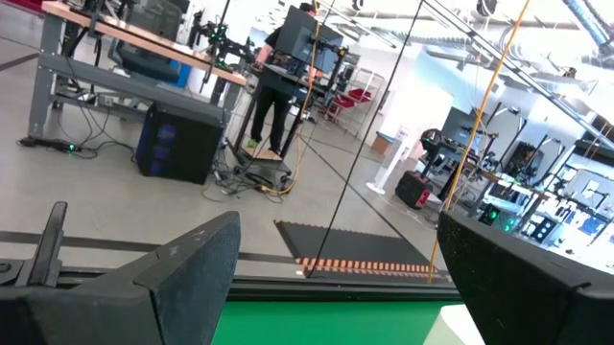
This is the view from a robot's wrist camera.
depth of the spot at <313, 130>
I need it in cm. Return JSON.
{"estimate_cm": 516.1}
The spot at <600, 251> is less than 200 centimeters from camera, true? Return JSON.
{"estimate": false}
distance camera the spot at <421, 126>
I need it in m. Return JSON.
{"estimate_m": 4.641}
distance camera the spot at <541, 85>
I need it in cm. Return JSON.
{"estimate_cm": 451.2}
